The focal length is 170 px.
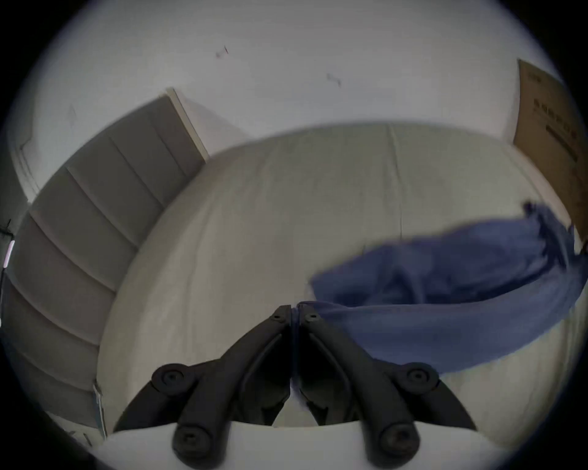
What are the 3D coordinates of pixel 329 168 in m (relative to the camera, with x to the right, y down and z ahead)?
(0.070, -0.135, 0.329)

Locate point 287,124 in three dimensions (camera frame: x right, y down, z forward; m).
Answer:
(-0.026, -0.409, 0.555)

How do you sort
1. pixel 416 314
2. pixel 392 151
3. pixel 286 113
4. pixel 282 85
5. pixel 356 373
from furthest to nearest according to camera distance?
pixel 286 113 > pixel 282 85 > pixel 392 151 > pixel 416 314 > pixel 356 373

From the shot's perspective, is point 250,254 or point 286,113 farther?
point 286,113

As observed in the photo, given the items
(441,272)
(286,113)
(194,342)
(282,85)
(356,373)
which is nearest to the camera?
(356,373)

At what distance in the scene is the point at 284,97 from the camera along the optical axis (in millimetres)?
475

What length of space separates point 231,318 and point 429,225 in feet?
0.917

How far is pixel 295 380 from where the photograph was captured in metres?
0.087

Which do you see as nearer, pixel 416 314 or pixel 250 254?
pixel 416 314

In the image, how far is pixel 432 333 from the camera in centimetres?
11.3

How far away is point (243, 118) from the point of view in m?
0.547

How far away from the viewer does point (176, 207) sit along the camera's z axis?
43.8 cm

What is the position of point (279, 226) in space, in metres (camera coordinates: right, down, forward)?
(-0.022, -0.014, 0.260)

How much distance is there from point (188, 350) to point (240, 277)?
125 mm

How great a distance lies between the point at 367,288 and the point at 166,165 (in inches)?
26.23

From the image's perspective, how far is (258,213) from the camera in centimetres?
29.4

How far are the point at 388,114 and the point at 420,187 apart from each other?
42.2 centimetres

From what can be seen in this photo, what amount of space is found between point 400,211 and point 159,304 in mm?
408

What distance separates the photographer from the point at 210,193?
0.411m

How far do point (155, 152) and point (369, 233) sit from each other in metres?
0.653

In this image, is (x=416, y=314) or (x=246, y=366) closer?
(x=246, y=366)

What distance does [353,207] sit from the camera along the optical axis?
24.5cm

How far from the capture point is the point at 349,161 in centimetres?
32.9
